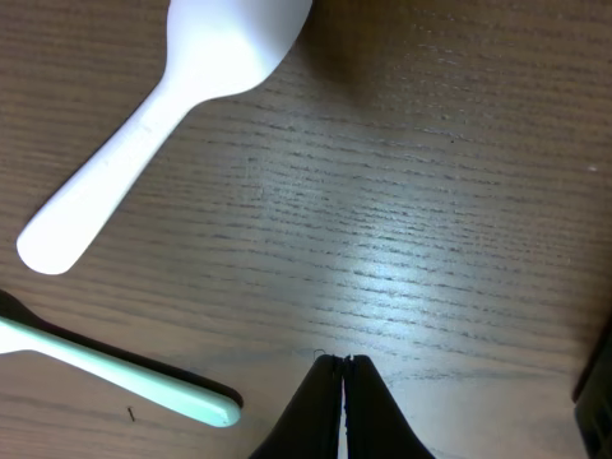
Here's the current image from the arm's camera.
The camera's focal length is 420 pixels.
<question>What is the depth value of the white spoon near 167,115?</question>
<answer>About 14.1 centimeters</answer>
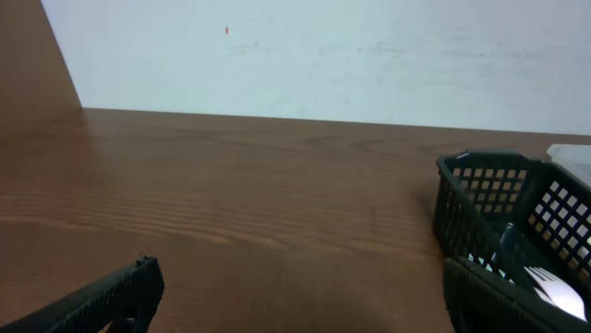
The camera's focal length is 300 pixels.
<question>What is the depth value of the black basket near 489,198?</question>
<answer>About 35.1 centimeters</answer>
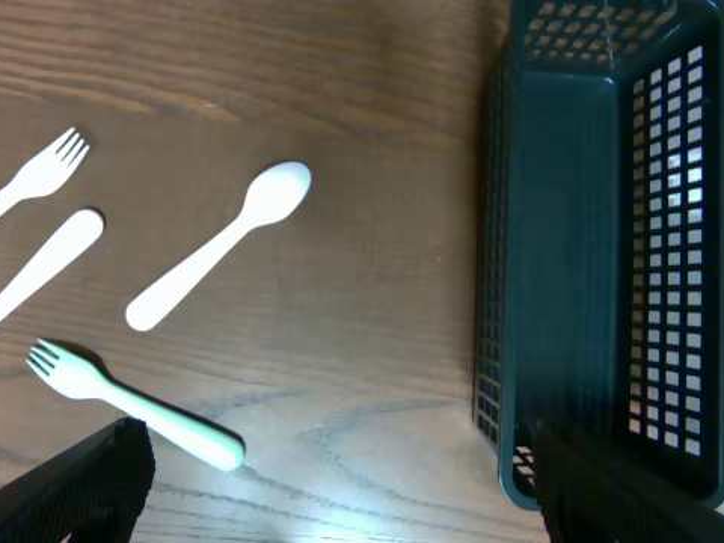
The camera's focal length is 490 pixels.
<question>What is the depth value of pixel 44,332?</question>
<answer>About 31.7 centimeters</answer>
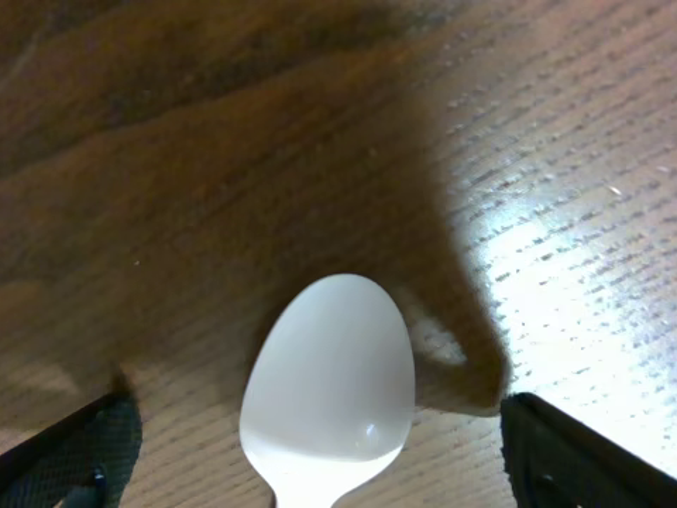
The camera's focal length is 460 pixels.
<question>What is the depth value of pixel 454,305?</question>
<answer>About 9.0 centimeters</answer>
